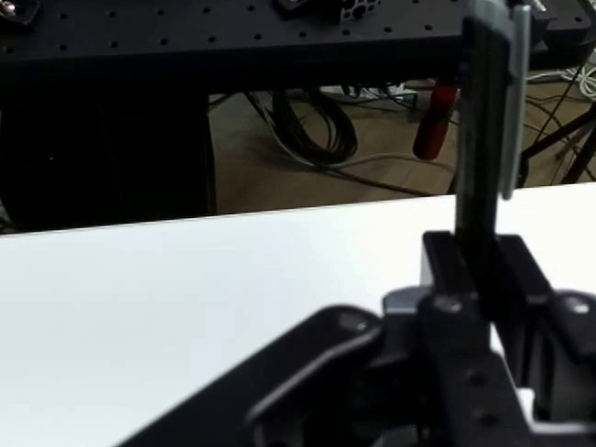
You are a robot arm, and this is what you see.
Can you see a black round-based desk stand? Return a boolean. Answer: False
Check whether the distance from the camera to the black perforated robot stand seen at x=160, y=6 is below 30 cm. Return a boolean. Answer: False
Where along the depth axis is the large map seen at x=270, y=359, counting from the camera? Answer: I can't tell, because I don't see any large map.
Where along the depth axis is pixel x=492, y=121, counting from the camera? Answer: Approximately 15 cm
